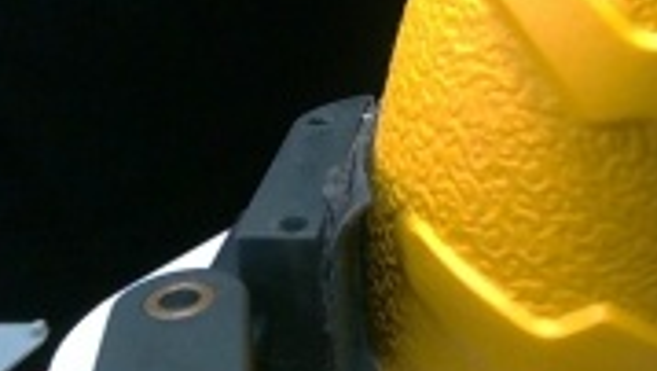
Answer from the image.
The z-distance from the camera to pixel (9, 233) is 1.35 meters.
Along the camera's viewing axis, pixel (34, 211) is 1.37 meters out.
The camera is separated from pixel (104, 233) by 1.43 meters.
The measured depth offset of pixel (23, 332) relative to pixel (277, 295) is 0.32 meters.
